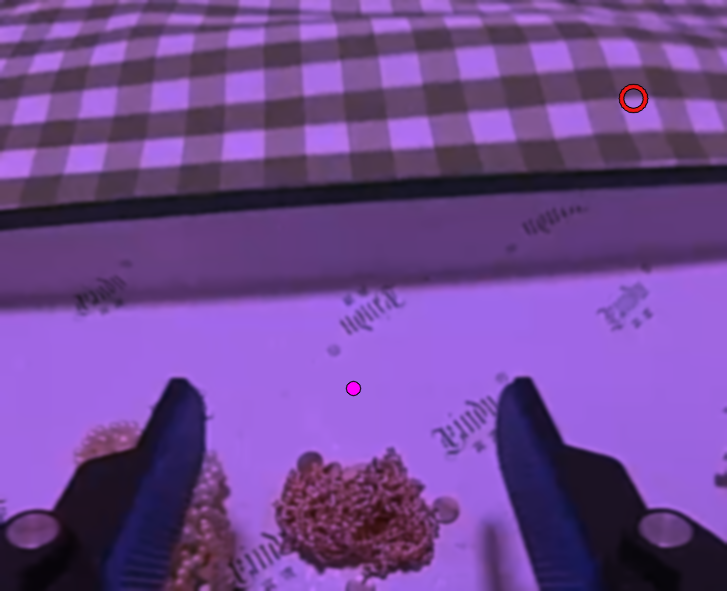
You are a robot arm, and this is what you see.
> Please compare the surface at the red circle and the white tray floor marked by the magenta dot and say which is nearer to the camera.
Pretty sure it's the white tray floor marked by the magenta dot.
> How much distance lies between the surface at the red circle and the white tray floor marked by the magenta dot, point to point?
15.1cm
